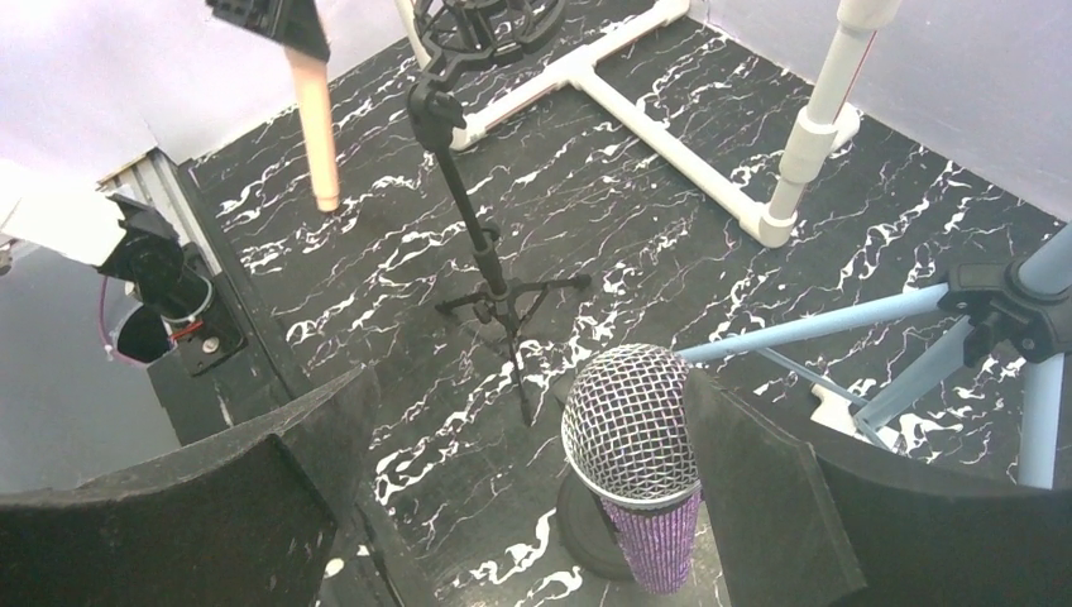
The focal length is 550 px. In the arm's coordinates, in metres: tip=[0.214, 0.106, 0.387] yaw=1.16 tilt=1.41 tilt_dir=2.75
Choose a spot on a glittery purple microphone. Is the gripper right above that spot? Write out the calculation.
Glittery purple microphone: pixel (623, 417)
Going straight down, the gripper lands at: (592, 551)
Error right in the image ≈ 0.025 m
Error up in the image ≈ -0.004 m
Image right, in the arm's axes = (cos(yaw), sin(yaw)) = (cos(1.16), sin(1.16)) = (0.399, 0.917)
Image up, in the arm's axes = (-sin(yaw), cos(yaw)) = (-0.917, 0.399)
Move = error right × image right + error up × image up = 0.025 × (0.399, 0.917) + (-0.004) × (-0.917, 0.399) = (0.014, 0.021) m
New position = tip + move = (0.214, 0.106) + (0.014, 0.021) = (0.228, 0.127) m
Length of the move = √(0.014² + 0.021²) = 0.025 m
Lined up (within 0.02 m)? 0.025 ≥ 0.02, so no
